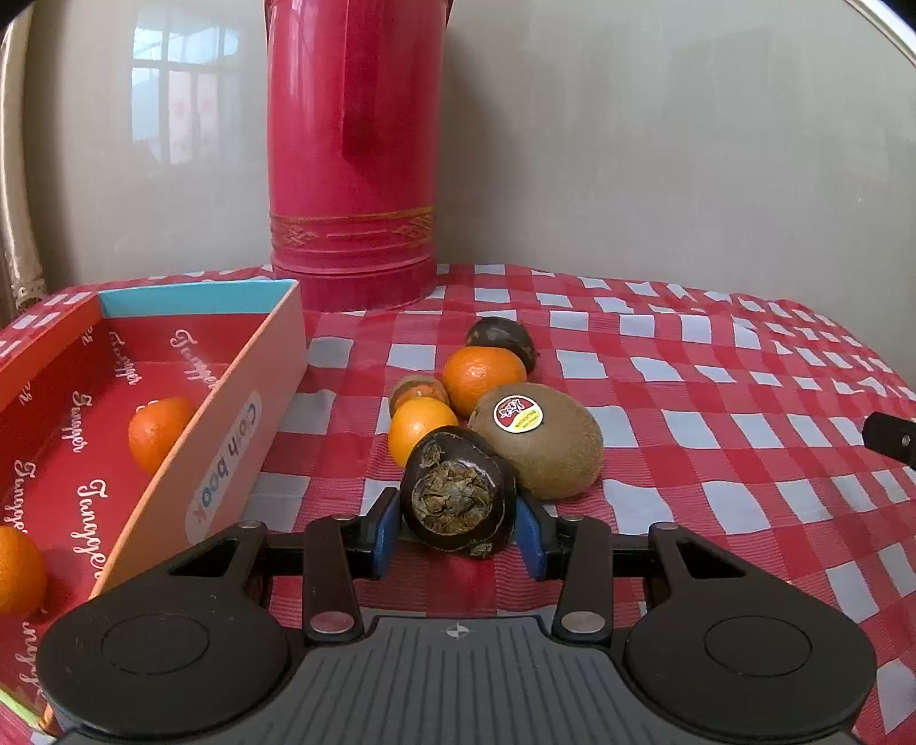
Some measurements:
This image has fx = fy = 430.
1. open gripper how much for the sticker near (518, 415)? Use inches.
0.7
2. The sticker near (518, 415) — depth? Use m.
0.161
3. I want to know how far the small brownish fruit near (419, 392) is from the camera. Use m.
0.195
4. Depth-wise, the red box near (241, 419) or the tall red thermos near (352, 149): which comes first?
red box
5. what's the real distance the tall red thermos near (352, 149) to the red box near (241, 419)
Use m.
0.202
